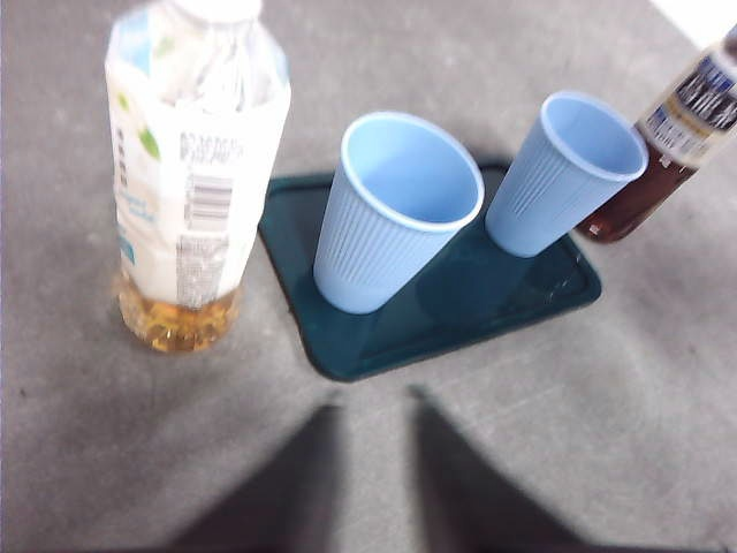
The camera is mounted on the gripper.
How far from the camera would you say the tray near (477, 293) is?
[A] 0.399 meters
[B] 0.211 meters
[A]
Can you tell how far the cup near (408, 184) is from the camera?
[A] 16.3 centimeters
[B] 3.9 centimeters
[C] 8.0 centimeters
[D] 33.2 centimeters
[D]
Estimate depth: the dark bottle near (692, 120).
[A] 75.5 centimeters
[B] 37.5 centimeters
[B]
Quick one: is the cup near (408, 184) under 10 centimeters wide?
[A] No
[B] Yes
[B]
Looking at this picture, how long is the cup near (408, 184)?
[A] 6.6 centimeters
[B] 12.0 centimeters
[B]
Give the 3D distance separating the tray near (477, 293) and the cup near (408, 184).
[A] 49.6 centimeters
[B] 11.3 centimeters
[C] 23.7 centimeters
[B]
